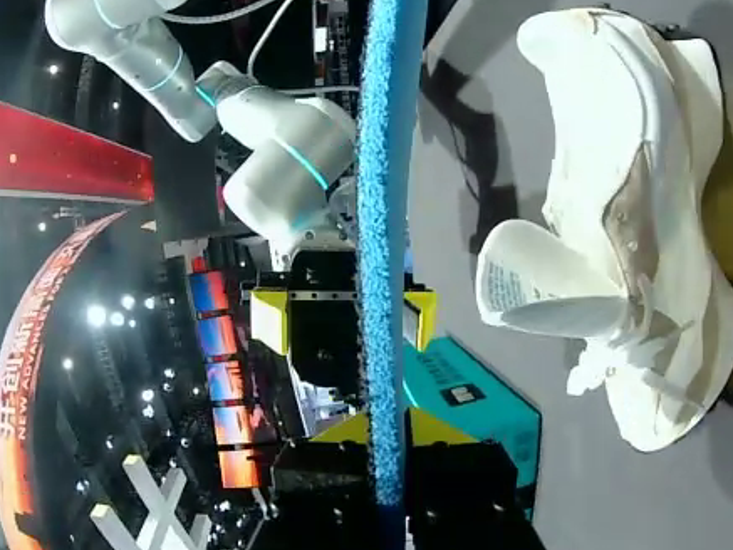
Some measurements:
The range from the camera to pixel (202, 279) is 616cm.
Comparing how far pixel (124, 358) and pixel (173, 351) are from the camera, the nearer is pixel (124, 358).
Comparing how far pixel (220, 141) and pixel (492, 9) are from the camera, the farther is pixel (220, 141).
The Euclidean distance from pixel (492, 9) to pixel (124, 358) measures 645cm.
Looking at pixel (460, 124) and pixel (213, 317), the one further back is pixel (213, 317).
Pixel (173, 351) and pixel (460, 124) are 696cm apart.
